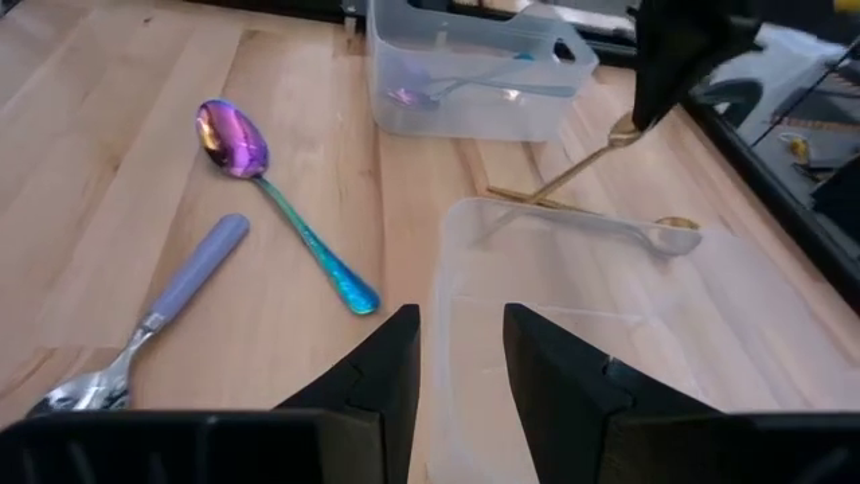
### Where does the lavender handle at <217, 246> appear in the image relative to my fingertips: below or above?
above

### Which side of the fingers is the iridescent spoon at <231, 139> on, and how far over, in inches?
left: 5.9 in

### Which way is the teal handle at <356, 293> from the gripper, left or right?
left

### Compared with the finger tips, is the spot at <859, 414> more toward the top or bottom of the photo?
bottom

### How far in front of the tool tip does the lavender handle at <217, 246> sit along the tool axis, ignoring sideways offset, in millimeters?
about 154 mm

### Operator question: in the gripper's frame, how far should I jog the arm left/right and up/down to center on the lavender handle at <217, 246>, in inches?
left: 5.5 in and down: 1.6 in

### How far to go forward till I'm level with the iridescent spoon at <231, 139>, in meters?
about 0.219 m

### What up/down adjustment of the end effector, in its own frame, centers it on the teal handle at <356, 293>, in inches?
down: 2.6 in

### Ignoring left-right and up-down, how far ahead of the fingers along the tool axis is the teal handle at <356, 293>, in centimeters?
about 14.4 cm

